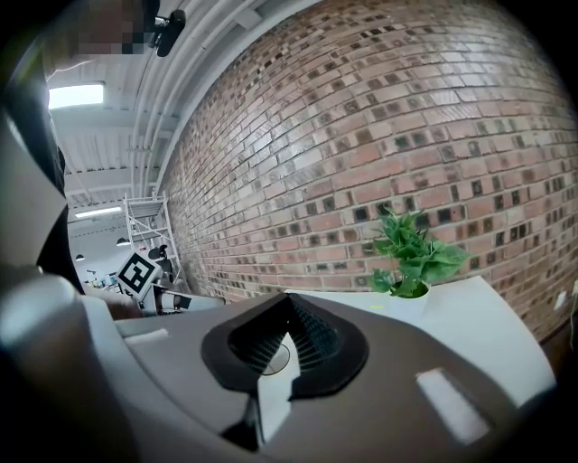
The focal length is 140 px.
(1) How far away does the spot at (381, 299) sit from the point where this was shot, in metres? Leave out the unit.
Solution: 0.376
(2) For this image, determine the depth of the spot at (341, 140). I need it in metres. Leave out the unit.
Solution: 0.401
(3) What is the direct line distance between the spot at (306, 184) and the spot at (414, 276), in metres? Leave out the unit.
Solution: 0.437
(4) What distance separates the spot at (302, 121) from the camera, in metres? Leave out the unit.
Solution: 0.455
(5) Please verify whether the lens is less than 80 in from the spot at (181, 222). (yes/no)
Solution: Yes.
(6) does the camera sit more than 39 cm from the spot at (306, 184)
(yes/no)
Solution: Yes.
